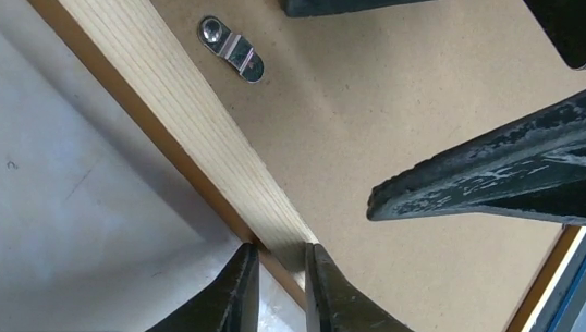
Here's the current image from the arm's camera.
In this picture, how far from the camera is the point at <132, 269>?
roughly 5.2 inches
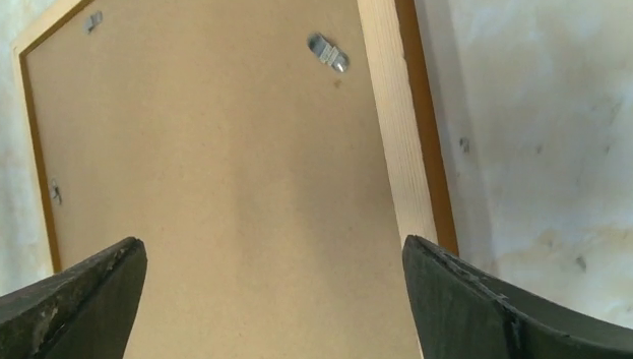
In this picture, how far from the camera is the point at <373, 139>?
roughly 7.6 inches
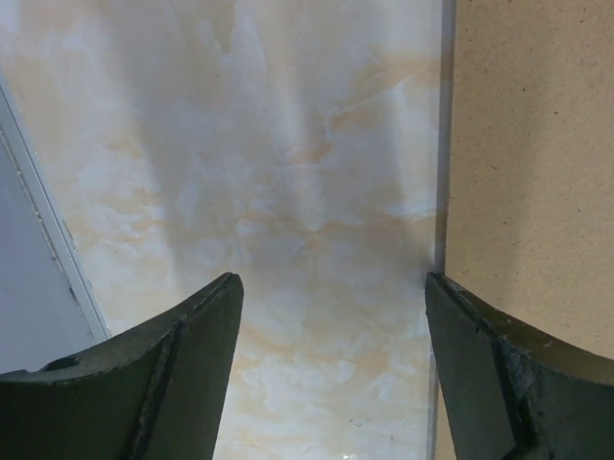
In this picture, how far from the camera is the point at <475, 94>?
roughly 4.8 inches
